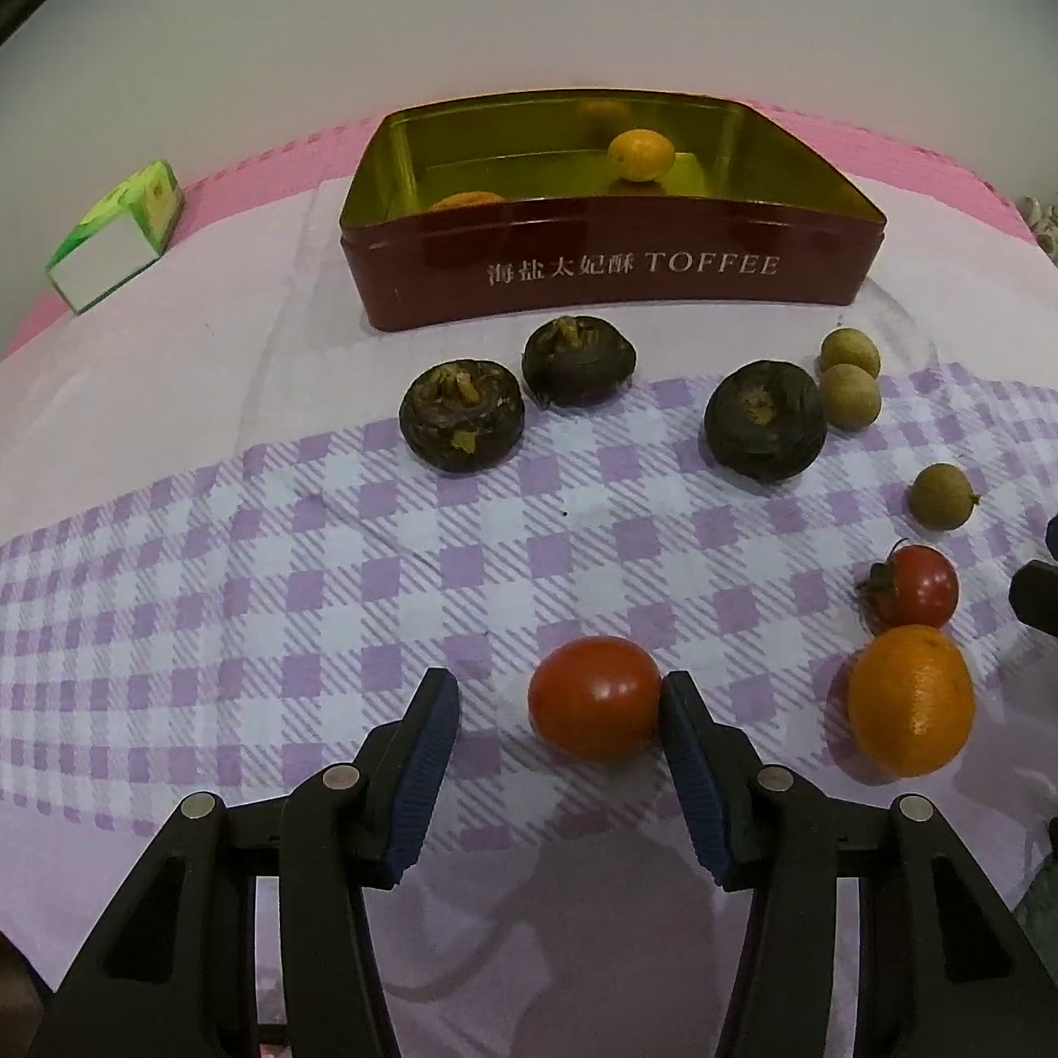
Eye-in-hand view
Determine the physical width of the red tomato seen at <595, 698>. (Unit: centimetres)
2.9cm.
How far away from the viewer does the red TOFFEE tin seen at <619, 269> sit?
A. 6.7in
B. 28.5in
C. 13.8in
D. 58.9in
A. 6.7in
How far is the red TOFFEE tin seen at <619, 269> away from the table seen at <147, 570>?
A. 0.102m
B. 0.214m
B. 0.214m
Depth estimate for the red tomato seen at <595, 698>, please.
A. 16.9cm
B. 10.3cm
B. 10.3cm
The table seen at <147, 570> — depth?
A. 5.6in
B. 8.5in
A. 5.6in
